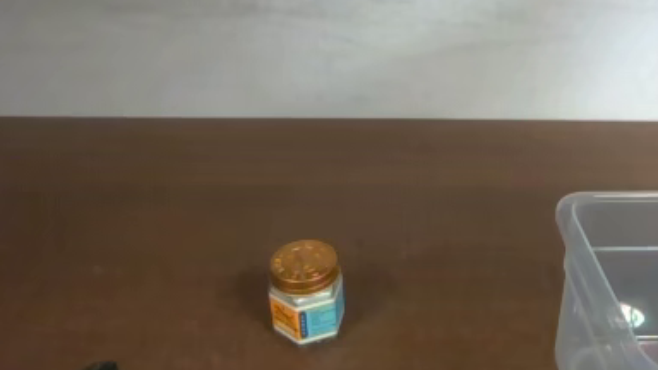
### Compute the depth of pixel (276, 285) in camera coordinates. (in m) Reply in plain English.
Along the camera's viewing axis, pixel (276, 285) is 0.33 m out.

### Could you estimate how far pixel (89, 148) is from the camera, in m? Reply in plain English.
The camera is separated from pixel (89, 148) by 0.61 m.

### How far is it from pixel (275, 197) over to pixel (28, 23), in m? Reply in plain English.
The real-world distance between pixel (275, 197) and pixel (28, 23) is approximately 0.35 m.

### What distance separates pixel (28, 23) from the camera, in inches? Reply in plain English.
Looking through the camera, pixel (28, 23) is about 25 in away.

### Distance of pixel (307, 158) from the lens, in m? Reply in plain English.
Along the camera's viewing axis, pixel (307, 158) is 0.56 m out.

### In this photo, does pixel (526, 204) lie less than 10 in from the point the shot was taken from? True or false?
False.

